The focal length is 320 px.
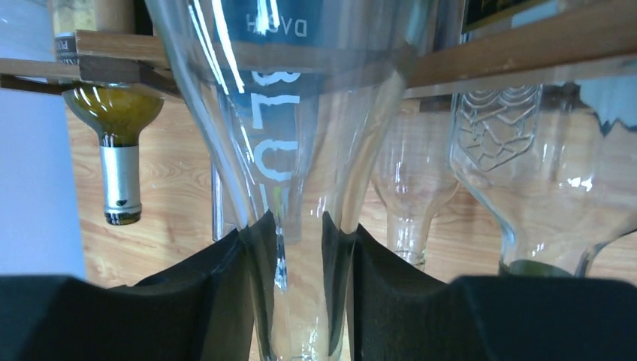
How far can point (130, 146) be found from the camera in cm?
26.9

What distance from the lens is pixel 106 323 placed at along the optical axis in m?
0.040

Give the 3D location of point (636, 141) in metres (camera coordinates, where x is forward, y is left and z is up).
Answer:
(0.094, -0.095, 0.011)

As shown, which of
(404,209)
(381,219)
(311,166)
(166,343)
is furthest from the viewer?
(381,219)

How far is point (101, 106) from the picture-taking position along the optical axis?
0.248 metres

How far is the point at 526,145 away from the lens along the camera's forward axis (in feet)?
0.355

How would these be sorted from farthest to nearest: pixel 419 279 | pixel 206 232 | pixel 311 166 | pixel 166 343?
pixel 206 232, pixel 311 166, pixel 419 279, pixel 166 343

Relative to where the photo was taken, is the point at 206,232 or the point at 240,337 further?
the point at 206,232

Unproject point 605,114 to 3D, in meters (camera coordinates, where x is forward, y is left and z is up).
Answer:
(0.094, -0.086, 0.019)

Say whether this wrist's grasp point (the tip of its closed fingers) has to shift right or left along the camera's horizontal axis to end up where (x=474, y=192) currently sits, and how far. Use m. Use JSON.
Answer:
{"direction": "right", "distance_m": 0.072}

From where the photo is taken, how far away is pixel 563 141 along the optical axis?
100mm

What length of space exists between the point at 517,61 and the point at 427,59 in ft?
0.107

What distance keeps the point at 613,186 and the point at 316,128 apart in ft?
0.310

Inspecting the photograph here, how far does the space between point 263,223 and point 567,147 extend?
99 millimetres

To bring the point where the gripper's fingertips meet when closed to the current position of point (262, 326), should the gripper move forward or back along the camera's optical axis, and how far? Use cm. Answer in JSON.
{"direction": "back", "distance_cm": 3.2}

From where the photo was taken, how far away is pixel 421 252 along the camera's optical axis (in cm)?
23.3

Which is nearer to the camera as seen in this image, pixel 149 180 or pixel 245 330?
pixel 245 330

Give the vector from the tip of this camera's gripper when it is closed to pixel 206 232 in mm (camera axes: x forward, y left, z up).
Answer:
(315, 151, -58)

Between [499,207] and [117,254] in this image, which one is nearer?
[499,207]

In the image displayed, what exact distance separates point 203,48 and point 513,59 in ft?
0.246

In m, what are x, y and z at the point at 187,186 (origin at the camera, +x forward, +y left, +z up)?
(0.472, 0.187, -0.011)

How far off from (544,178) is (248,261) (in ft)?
0.335

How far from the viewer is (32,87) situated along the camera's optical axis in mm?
230

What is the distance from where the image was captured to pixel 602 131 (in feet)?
0.313

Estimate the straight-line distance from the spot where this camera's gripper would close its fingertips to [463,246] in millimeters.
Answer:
195

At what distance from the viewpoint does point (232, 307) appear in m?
0.086

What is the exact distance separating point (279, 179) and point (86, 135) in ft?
2.233
